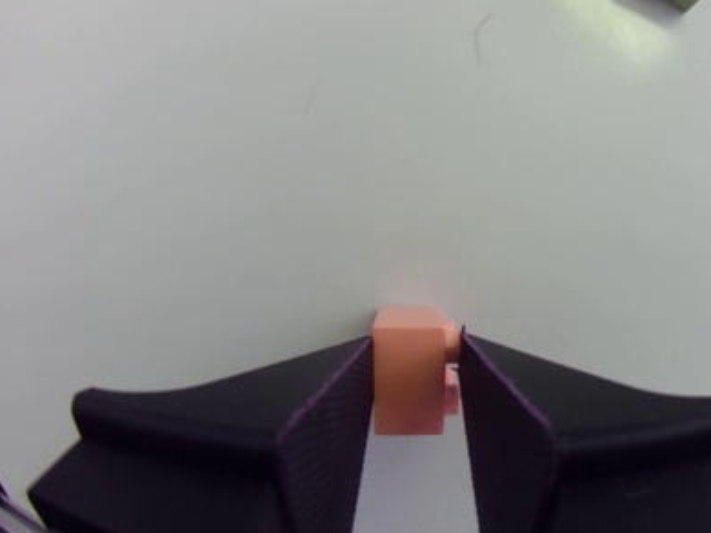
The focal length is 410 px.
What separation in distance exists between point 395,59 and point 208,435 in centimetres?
13.0

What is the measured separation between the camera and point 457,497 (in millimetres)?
135

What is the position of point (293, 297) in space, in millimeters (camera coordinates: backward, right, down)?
(-142, -21, 11)

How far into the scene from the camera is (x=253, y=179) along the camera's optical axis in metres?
0.14

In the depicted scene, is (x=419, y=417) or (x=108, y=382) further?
(x=108, y=382)

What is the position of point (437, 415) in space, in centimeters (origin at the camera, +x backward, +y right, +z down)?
(-10.7, 2.1, 4.1)

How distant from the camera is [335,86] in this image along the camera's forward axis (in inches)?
5.32

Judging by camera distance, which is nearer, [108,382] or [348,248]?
[348,248]

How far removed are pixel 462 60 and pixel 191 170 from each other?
0.353 ft

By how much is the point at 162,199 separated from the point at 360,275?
0.281ft

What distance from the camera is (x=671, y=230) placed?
114mm

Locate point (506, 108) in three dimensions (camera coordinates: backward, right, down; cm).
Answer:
(-12.4, 5.0, -5.3)

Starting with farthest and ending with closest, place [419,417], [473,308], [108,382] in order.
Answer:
[108,382]
[473,308]
[419,417]

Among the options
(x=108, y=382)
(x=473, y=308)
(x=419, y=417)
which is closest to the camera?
(x=419, y=417)

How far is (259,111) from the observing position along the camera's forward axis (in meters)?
0.14

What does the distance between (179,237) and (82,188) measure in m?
0.07

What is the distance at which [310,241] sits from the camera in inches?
5.50

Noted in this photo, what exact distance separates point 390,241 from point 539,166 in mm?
55

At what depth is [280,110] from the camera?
0.458ft

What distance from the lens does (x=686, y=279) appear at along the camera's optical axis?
11.4 cm

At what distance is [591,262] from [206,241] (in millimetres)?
137

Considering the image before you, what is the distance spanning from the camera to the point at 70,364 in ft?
0.56

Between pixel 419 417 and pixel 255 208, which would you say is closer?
pixel 419 417
